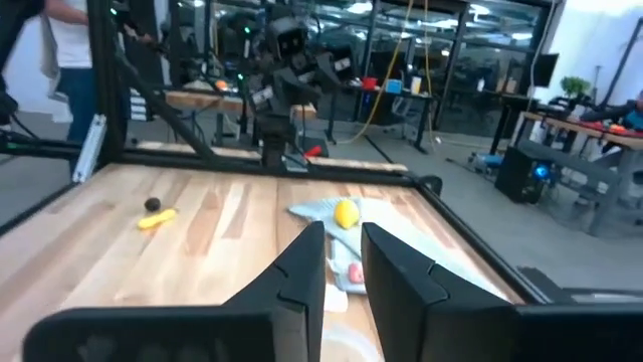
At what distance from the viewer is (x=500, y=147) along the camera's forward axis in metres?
4.809

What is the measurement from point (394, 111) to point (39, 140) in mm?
4763

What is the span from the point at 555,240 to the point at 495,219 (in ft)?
1.534

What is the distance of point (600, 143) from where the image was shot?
319.5cm

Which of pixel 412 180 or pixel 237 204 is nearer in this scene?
pixel 237 204

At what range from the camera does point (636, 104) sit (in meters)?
3.111

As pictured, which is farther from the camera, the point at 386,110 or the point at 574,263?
the point at 386,110

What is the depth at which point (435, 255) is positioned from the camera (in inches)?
21.25

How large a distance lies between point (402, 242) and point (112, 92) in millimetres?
782

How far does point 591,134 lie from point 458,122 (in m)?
2.383

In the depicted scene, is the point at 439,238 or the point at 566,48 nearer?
the point at 439,238

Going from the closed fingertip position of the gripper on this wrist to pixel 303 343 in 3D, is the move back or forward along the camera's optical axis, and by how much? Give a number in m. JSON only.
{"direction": "back", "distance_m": 0.049}

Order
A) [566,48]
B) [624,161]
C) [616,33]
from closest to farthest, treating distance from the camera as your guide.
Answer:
[624,161], [616,33], [566,48]

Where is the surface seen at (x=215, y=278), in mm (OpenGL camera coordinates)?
(-136, -129, -429)

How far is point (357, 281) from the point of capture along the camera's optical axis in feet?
1.470

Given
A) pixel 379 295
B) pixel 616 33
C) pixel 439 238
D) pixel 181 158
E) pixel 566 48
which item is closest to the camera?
pixel 379 295

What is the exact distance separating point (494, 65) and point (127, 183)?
17.935 ft

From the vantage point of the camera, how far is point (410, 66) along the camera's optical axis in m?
4.642

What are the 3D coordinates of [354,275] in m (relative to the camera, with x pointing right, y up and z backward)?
(0.049, -0.132, -0.452)

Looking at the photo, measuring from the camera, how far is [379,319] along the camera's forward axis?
3.36 inches

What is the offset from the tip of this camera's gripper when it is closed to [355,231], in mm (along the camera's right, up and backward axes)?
(53, -72, -459)

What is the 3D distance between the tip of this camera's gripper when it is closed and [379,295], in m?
0.028

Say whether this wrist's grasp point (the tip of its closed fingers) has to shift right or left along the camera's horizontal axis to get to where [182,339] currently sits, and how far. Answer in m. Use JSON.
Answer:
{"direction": "left", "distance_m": 0.025}

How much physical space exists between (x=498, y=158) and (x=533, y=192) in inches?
33.93

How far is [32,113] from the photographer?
142.87 inches

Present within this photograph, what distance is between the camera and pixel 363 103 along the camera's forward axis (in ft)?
16.599

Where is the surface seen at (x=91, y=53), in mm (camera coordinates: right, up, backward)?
(-461, 255, -656)
